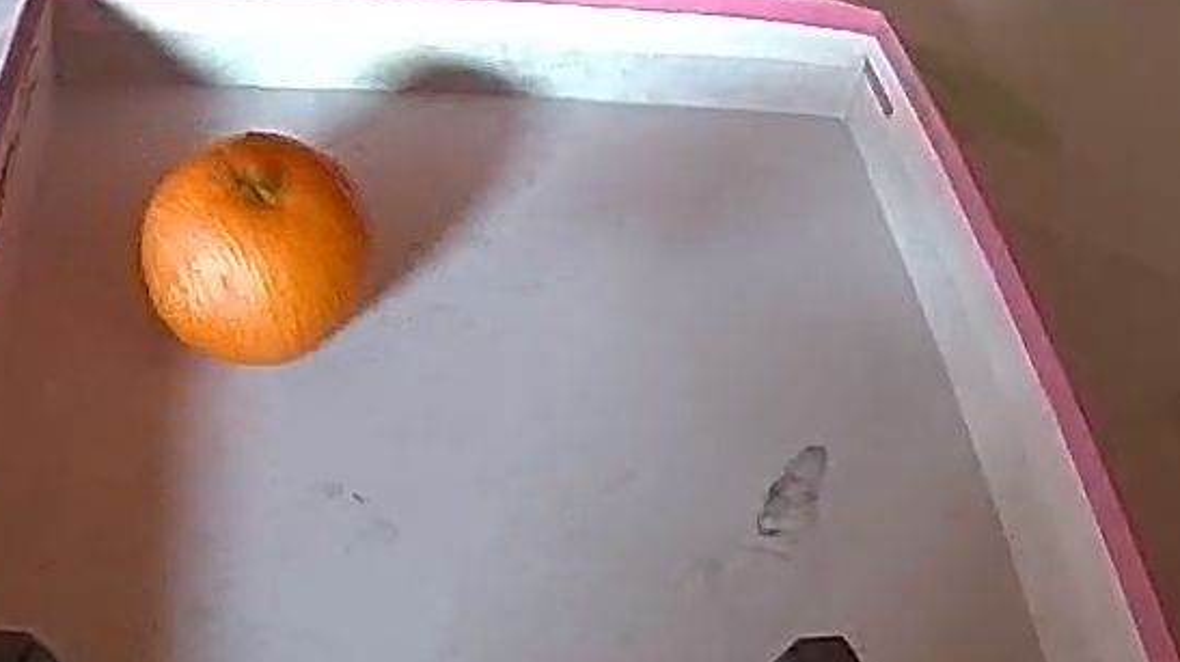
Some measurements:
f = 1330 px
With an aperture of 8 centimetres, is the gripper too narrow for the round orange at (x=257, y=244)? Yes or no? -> no
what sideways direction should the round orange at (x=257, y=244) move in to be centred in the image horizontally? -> right
